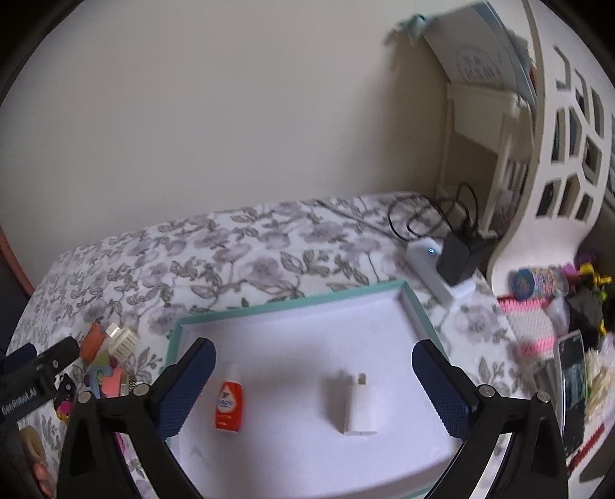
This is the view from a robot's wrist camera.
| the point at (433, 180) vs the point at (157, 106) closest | the point at (157, 106) |
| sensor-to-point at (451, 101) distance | 364mm |
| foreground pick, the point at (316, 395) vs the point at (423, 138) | the point at (316, 395) |
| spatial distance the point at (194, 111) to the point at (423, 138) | 518mm |
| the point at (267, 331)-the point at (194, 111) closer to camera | the point at (267, 331) |
